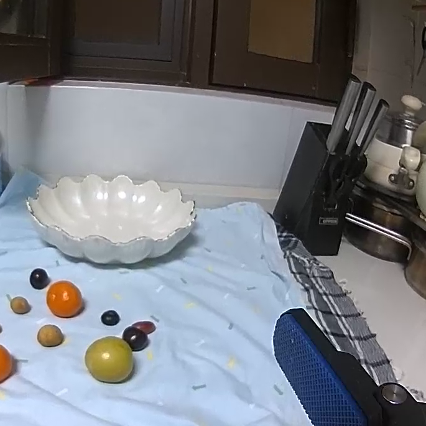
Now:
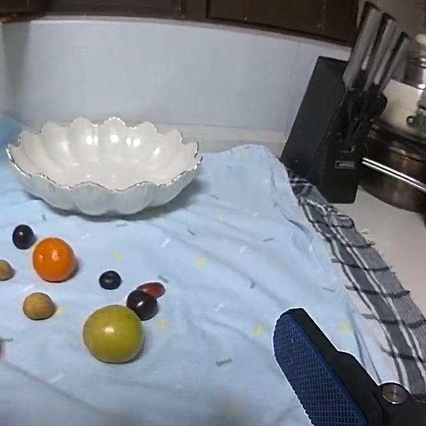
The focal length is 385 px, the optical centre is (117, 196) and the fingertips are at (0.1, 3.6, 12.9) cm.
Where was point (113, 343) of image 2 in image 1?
[108, 366]
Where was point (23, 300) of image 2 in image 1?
[38, 330]
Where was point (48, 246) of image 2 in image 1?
[60, 287]
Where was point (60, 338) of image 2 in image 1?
[66, 361]
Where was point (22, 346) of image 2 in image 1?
[34, 366]
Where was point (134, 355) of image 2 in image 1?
[125, 377]
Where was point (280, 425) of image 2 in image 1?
out of view
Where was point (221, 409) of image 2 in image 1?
[193, 422]
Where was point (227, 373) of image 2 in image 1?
[201, 395]
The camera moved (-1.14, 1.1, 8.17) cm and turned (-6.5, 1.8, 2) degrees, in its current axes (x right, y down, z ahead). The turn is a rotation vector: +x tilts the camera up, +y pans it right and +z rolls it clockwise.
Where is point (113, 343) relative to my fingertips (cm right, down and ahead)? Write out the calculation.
Match in image 1: (108, 366)
Lens distortion: too large to triangulate
Estimated depth ≈ 27.9 cm
Right of the camera ≈ -0.3 cm
Down from the camera ≈ 11.3 cm
From the fingertips = (right, down, depth) - fingertips = (-0.3, 11.3, 27.9) - (0.1, 3.6, 12.9) = (-0.4, 7.7, 15.0) cm
Between the fingers? no
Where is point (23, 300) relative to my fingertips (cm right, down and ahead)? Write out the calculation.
Match in image 1: (38, 330)
Lens distortion: too large to triangulate
Estimated depth ≈ 34.0 cm
Right of the camera ≈ -8.6 cm
Down from the camera ≈ 9.7 cm
From the fingertips = (right, down, depth) - fingertips = (-8.6, 9.7, 34.0) - (0.1, 3.6, 12.9) = (-8.7, 6.1, 21.1) cm
Between the fingers? no
